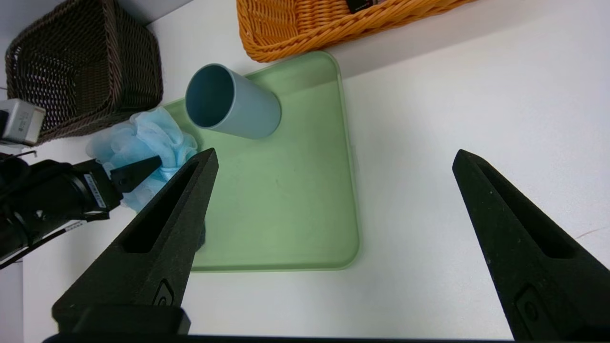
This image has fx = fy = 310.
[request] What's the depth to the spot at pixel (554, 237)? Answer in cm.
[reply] Looks like 7.7cm.
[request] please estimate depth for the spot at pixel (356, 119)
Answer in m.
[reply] About 0.372m from the camera.
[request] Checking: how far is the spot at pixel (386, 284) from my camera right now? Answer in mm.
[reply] Roughly 342mm.
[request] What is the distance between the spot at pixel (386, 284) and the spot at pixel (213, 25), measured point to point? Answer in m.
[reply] About 0.451m, straight-line.
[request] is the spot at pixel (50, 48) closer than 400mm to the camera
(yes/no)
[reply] no
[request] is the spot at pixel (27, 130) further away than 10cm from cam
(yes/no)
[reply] yes
